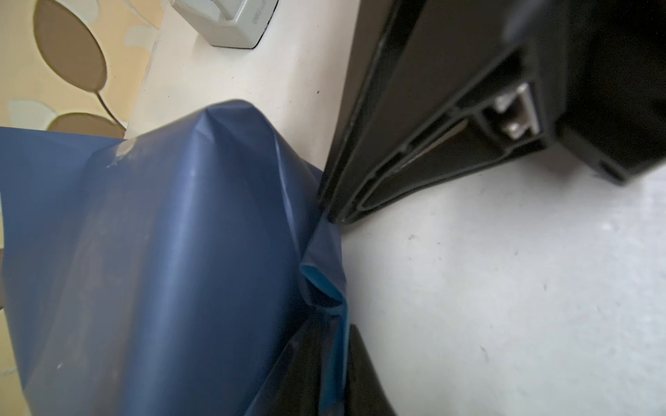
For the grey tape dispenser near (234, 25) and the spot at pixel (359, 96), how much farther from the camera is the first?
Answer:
131 mm
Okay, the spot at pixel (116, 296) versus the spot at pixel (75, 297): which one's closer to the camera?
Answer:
The spot at pixel (116, 296)
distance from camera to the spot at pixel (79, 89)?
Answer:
365 mm
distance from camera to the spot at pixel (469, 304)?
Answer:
94 mm
